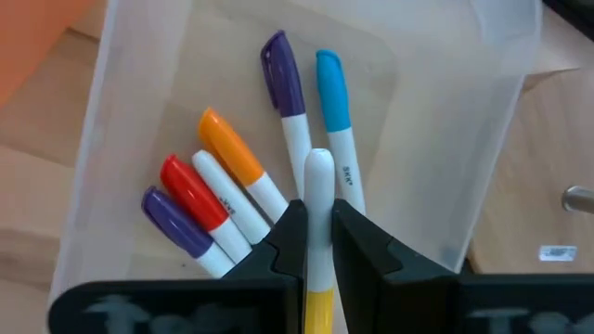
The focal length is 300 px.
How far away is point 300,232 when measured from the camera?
8.1 centimetres

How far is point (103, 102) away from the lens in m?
0.132

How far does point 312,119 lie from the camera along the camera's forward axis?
15.5cm

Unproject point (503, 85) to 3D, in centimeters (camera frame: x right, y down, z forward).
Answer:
(12.4, -4.8, 17.9)

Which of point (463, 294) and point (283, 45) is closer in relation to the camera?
point (463, 294)

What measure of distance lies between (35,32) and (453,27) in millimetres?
200

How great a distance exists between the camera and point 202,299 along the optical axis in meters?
0.036

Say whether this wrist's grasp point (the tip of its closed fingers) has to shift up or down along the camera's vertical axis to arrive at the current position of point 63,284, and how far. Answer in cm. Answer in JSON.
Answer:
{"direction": "down", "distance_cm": 3.6}

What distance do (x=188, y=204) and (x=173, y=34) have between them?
76 millimetres

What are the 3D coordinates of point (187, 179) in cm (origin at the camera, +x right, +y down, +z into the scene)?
(-4.8, 0.6, 13.5)

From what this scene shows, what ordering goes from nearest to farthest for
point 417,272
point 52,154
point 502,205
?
point 417,272
point 52,154
point 502,205

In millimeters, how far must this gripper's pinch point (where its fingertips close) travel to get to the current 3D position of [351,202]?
46

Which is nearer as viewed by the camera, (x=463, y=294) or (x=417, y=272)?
(x=463, y=294)

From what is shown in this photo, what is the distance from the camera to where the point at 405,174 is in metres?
0.174

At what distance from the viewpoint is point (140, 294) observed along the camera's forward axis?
1.42 inches

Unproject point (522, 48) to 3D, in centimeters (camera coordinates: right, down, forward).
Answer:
(13.6, -7.1, 18.0)

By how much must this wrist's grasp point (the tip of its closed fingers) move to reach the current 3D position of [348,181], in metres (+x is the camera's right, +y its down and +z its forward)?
(0.015, -0.011, 0.041)

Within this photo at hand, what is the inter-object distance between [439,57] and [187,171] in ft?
0.483

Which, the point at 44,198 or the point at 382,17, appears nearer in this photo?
the point at 44,198

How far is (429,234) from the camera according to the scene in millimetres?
183

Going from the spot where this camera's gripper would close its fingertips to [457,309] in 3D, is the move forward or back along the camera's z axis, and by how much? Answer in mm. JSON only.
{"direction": "back", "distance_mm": 70}

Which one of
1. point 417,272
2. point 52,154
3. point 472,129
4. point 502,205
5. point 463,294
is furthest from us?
point 472,129

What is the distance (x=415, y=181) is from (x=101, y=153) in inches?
6.43

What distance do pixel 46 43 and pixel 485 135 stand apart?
0.208 meters

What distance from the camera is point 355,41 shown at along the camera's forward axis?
0.155 m

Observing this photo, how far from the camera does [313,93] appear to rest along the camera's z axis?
154 mm

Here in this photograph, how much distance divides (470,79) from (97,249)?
216mm
